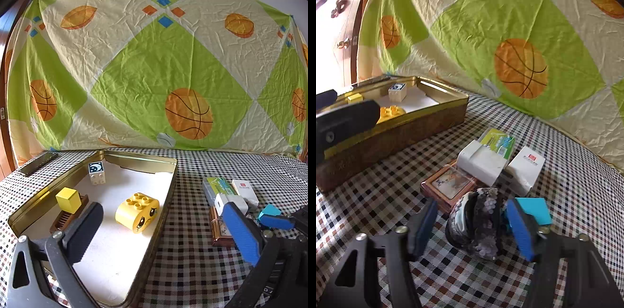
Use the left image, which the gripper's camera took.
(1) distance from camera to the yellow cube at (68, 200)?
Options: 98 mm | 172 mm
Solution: 172 mm
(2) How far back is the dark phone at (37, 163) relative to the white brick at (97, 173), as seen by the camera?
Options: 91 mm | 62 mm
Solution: 91 mm
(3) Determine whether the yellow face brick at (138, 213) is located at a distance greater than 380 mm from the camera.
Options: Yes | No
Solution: No
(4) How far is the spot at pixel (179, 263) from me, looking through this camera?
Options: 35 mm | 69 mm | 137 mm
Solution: 137 mm
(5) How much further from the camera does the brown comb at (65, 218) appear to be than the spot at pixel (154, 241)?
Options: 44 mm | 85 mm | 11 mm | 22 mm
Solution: 44 mm
